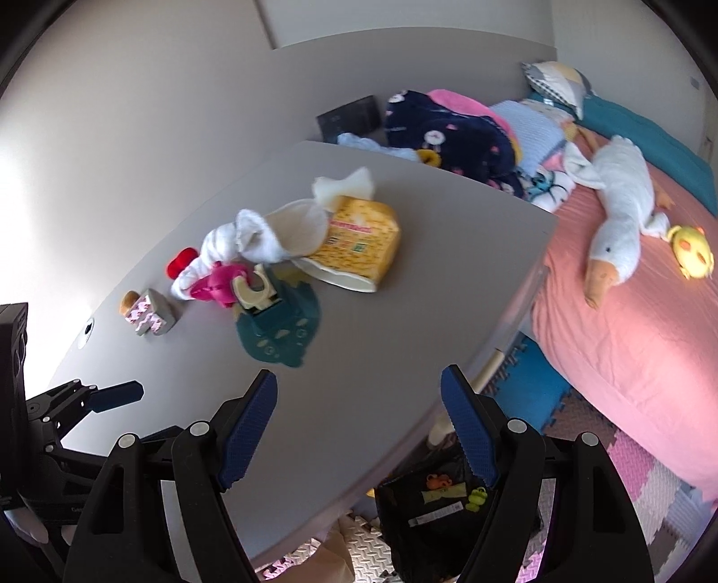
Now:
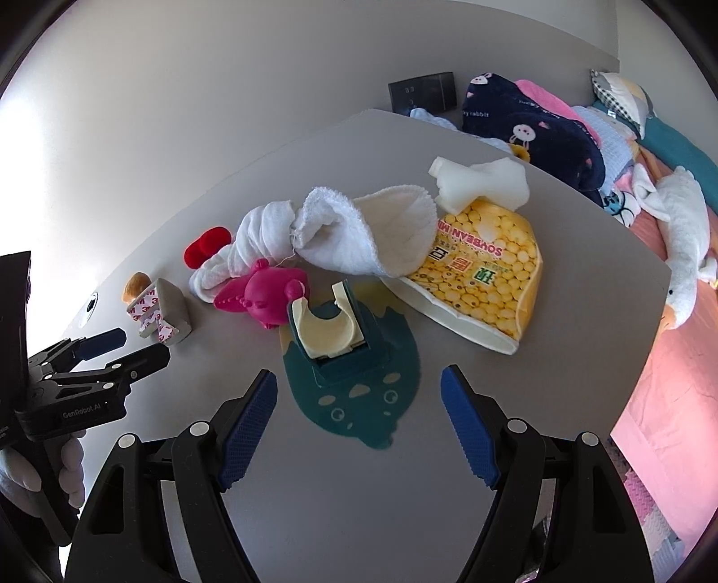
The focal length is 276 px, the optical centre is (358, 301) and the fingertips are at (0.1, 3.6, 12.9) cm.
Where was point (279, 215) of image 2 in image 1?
[226, 231]
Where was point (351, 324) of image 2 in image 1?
[267, 285]
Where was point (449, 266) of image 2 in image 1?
[337, 247]
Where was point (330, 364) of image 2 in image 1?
[261, 316]
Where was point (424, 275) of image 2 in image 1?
[319, 255]
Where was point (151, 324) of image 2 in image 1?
[145, 323]
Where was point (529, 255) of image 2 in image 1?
[389, 227]
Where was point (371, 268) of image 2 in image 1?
[282, 256]
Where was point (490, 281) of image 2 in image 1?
[363, 250]
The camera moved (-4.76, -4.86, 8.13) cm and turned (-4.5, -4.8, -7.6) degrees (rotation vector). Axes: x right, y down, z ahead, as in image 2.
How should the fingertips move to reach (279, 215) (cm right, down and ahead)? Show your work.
Same point in image 1: (226, 231)
Lens distortion: too large to triangulate
Estimated depth ≈ 16.9 cm
Right of the camera ≈ -5.2 cm
Down from the camera ≈ -5.7 cm
From the fingertips = (right, down, depth) - fingertips = (-5.2, -5.7, 16.9) - (0.1, 3.6, 12.9) = (-5.3, -9.3, 4.0) cm
If I closed now, would that point be between the fingertips? no
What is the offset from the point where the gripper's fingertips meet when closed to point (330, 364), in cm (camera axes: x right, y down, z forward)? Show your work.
Same point in image 1: (261, 316)
Lens distortion: small
Corrected for the turn = (261, 316) rotated by (4.5, 4.8, 7.6) degrees = (287, 283)
Shift in y = 283 - 364 = -81 px
Pixels from centre = 283 - 301 = -18 px
Depth = (focal length × move down - pixels from centre × move ahead) / shift = (276 × (-4.86) - (-18) × 8.13) / (-81) = (-1341.36 - (-146.34)) / (-81) = -1195.02 / (-81) = 14.8 cm
Right of the camera = (x - centre x) × depth / focal length = (330 - 358) × 14.8 / 276 = -1.5 cm
Down from the camera = (y - centre y) × depth / focal length = (364 - 301) × 14.8 / 276 = 3.4 cm
From the fingertips = (right, down, depth) - fingertips = (-1.5, 3.4, 14.8) - (0.1, 3.6, 12.9) = (-1.6, -0.2, 1.9) cm
If I closed now, would that point be between the fingertips? no
